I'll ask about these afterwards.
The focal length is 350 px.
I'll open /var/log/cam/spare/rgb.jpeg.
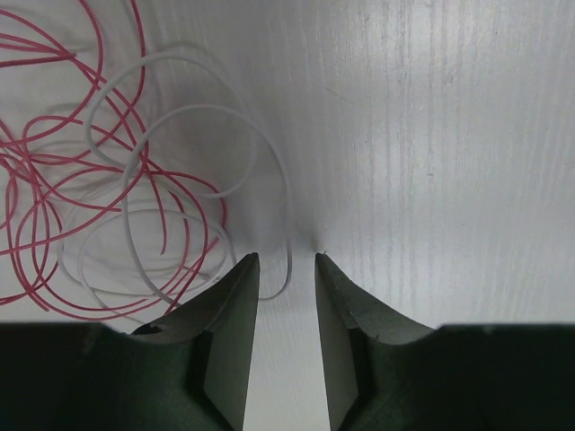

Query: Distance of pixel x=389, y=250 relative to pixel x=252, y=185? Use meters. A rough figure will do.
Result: 0.07
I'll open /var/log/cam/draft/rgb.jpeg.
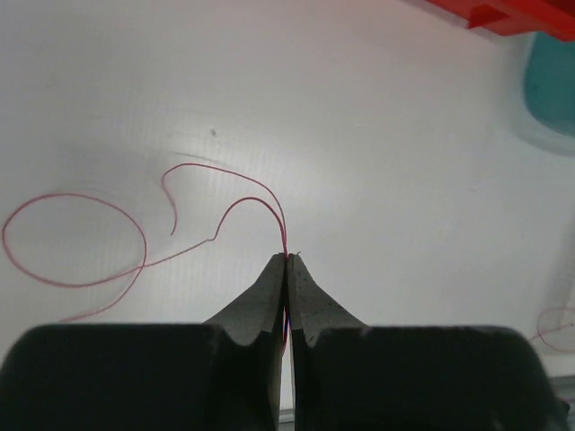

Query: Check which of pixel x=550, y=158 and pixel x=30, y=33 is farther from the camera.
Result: pixel x=550, y=158
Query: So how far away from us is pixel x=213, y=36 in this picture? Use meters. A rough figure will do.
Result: 0.27
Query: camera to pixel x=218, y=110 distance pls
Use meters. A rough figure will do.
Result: 0.28
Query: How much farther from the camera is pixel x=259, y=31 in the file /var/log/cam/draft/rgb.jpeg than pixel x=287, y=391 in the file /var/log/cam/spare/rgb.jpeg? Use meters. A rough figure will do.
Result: 0.07
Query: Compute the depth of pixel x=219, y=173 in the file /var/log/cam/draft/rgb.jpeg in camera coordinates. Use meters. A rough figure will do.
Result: 0.29
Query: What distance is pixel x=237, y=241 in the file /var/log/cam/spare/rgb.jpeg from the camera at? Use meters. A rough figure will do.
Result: 0.16
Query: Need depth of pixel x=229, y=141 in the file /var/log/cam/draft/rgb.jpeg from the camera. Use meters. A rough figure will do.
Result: 0.29
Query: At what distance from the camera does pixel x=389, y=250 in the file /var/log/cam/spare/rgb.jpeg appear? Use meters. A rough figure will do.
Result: 0.15
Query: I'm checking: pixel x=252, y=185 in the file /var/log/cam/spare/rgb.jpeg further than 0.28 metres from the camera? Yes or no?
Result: no
